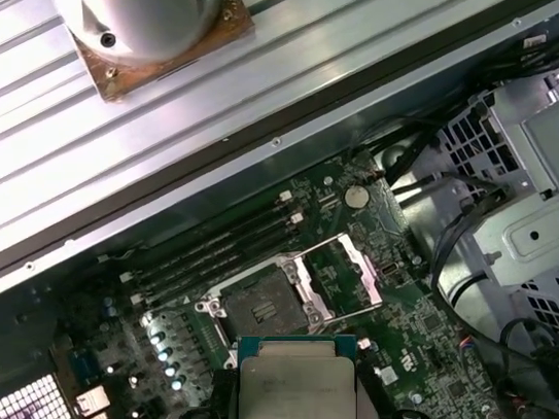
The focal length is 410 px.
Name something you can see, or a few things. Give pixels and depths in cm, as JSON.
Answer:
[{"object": "cpu cover", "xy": [342, 273], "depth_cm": 34.6}]

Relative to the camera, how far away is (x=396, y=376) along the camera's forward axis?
33.5cm

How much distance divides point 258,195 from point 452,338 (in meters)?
0.20

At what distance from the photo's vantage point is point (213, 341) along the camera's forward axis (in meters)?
0.34

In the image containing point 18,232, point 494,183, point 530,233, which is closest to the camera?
point 530,233

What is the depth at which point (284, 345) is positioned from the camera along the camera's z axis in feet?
0.50

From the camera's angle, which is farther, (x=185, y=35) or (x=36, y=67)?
(x=36, y=67)

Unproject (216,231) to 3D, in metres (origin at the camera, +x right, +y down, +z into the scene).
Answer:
(-0.053, 0.019, 0.347)

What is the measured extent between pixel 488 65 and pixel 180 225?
260mm

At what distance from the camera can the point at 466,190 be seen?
14.19 inches

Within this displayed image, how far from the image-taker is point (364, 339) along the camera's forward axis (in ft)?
1.06

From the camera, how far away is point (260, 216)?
34.8 cm

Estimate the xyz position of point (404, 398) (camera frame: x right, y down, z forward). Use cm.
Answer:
(10.4, 15.8, 33.4)

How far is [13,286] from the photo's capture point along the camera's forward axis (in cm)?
20.1

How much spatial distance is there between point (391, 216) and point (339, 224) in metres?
0.05

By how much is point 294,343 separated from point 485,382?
10.32 inches

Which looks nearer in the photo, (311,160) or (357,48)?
(311,160)

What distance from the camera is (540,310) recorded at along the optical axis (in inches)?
13.27
